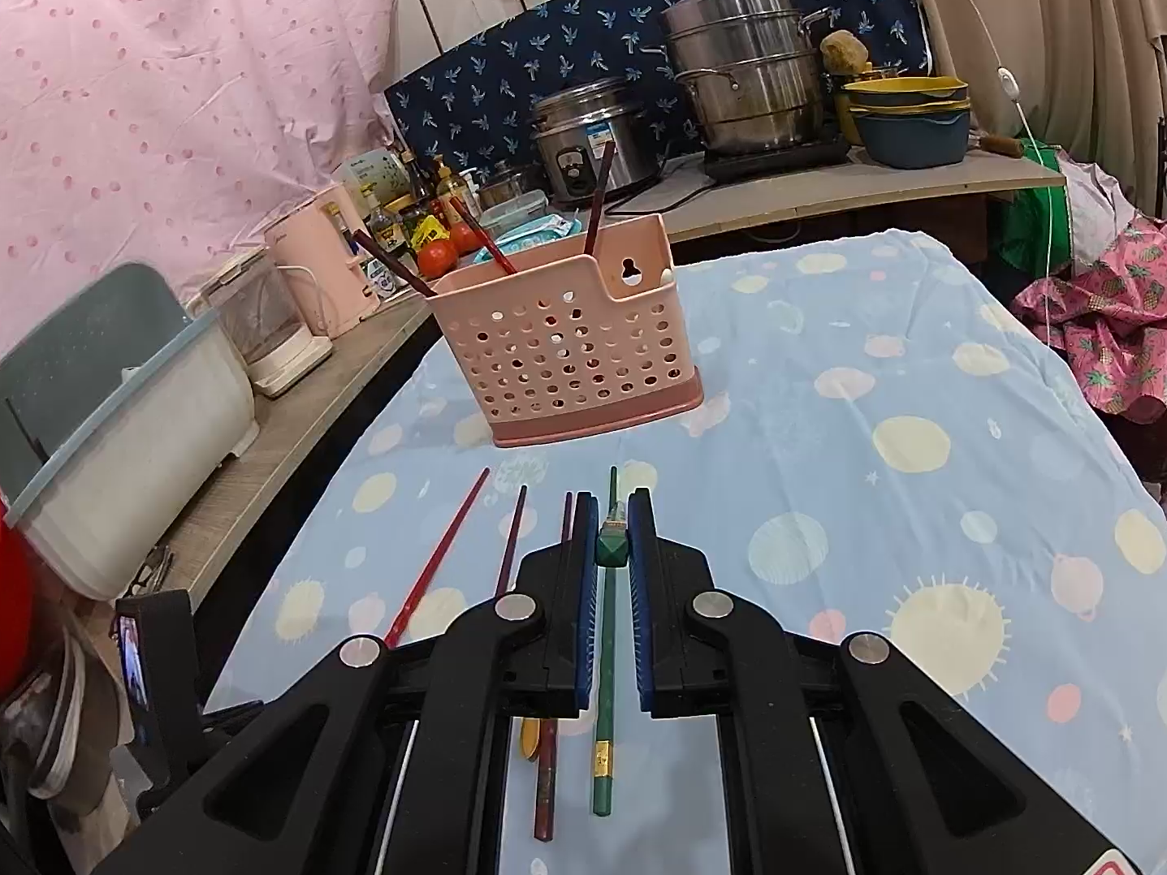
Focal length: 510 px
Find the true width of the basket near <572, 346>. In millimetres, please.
I'd put it at 180 mm.
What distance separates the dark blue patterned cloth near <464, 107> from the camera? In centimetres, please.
Depth: 121.3 cm.
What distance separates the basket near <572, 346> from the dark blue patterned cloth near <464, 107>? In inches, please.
~46.7 in
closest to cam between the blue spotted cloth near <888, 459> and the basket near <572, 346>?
The nearer one is the blue spotted cloth.
